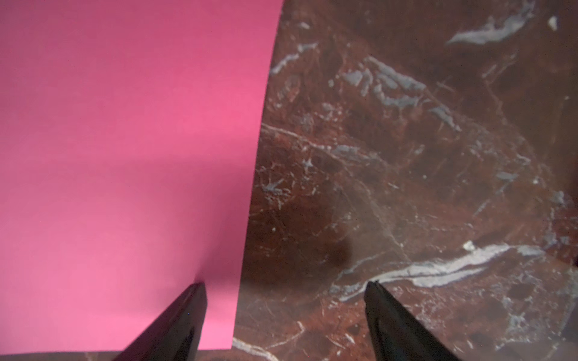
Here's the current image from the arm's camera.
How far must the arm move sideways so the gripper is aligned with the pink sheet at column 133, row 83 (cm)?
5.2 cm left
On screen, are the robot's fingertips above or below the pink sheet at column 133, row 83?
below
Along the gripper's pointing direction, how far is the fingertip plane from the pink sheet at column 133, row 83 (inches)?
0.5 in
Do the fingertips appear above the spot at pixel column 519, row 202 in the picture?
no
